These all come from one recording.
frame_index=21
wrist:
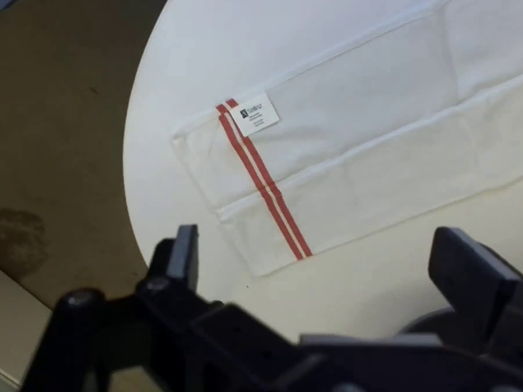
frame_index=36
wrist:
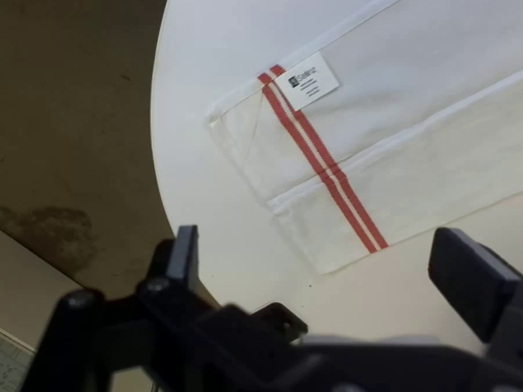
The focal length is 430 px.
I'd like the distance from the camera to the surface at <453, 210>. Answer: around 20.7 inches
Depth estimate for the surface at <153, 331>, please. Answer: around 4.3 inches
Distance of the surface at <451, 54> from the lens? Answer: around 16.6 inches
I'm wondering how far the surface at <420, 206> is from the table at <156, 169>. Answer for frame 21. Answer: around 15.0 inches
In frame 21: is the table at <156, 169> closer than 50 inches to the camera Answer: yep
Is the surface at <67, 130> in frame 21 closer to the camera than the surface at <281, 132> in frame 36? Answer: nope
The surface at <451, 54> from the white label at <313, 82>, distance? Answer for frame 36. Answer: around 5.2 inches
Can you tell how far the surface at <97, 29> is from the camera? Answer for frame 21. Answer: around 46.4 inches
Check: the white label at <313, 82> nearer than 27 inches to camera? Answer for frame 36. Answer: yep
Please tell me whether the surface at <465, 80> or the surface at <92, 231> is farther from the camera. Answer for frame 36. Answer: the surface at <92, 231>
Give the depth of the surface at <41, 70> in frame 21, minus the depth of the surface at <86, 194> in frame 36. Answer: -8.4 inches
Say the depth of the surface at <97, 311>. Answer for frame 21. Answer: around 3.9 inches
